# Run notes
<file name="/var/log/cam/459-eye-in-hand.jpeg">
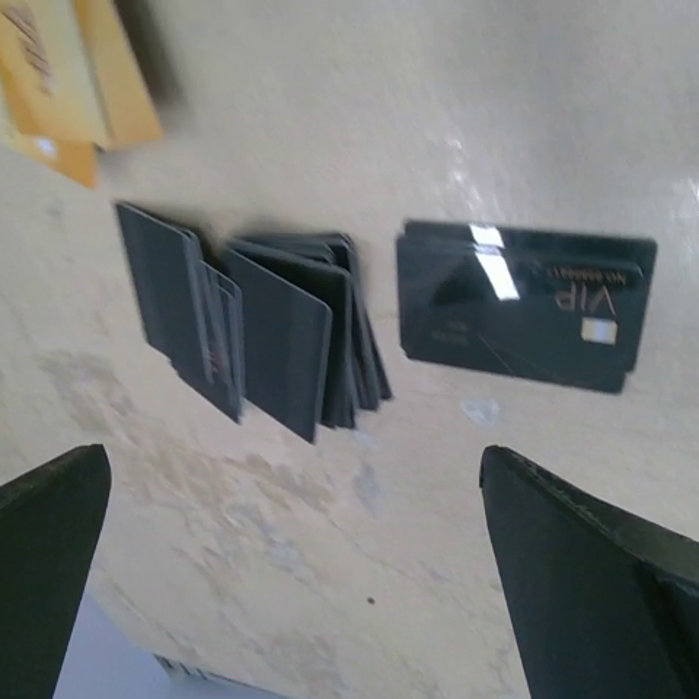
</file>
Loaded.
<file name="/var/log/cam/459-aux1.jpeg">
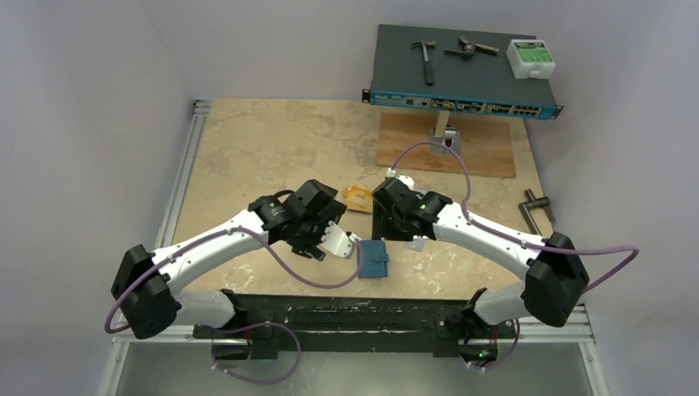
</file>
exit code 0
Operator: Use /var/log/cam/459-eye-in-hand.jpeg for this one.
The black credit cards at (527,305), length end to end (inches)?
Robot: Roughly 3.5 inches
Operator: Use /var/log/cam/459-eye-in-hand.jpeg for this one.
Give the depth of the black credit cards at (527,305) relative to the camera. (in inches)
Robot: Roughly 8.9 inches
